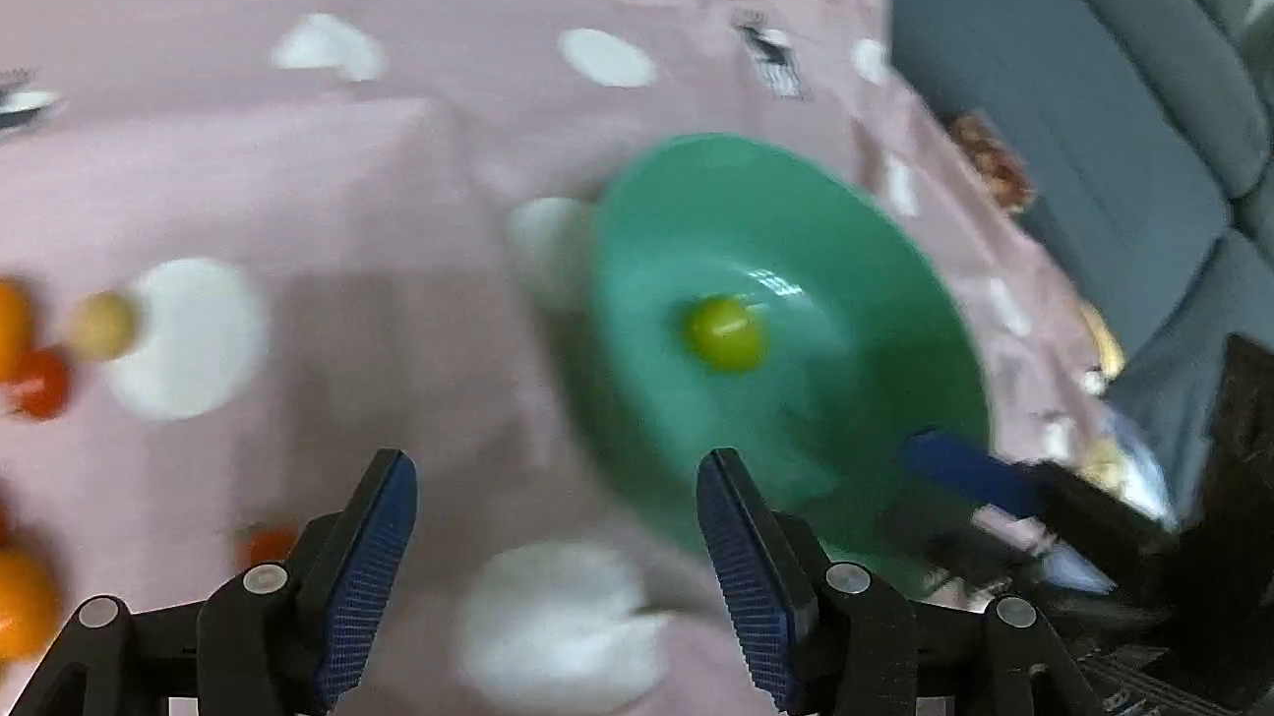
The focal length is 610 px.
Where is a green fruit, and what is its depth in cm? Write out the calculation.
Location: (726, 334)
Edges: (726, 296), (726, 371)
Span in the image = 371 − 296 = 75 px
Actual span ≈ 3.6 cm
Depth = focal length × actual span ÷ span in the image = 610 × 3.6 ÷ 75 = 29.3 cm
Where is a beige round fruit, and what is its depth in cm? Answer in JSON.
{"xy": [103, 326], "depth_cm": 18.3}
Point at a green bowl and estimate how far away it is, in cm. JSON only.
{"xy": [869, 361], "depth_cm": 30.7}
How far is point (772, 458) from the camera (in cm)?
27.4
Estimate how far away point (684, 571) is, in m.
0.205
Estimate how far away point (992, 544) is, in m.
0.121
